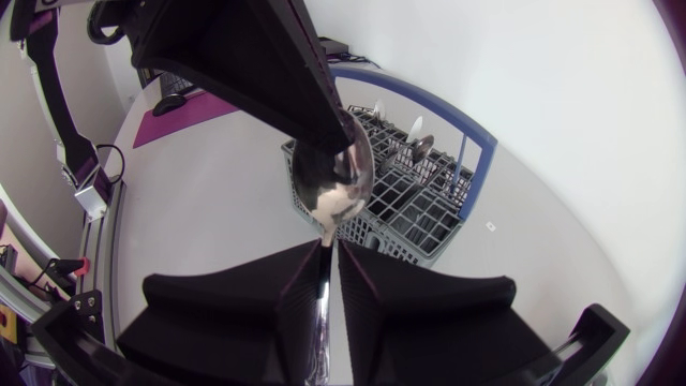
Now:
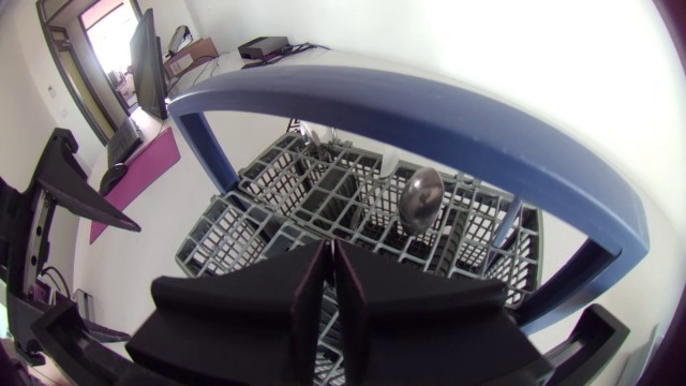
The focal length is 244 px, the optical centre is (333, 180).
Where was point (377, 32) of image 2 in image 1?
[420, 68]
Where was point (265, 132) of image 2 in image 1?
hidden
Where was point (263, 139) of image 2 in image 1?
hidden
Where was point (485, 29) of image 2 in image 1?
[498, 89]
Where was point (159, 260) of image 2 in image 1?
[213, 171]
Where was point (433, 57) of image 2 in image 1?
[455, 99]
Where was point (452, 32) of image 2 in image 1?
[475, 85]
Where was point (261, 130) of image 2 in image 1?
hidden
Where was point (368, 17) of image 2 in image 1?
[417, 54]
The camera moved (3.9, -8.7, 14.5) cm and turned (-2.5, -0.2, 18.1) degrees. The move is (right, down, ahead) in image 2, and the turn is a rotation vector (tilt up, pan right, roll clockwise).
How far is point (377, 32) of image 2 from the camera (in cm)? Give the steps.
Match in image 1: (420, 68)
Lens distortion: too large to triangulate
Depth by eye: about 54.0 cm
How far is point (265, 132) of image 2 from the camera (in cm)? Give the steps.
Match in image 1: hidden, so can't triangulate
Depth by eye: about 44.9 cm
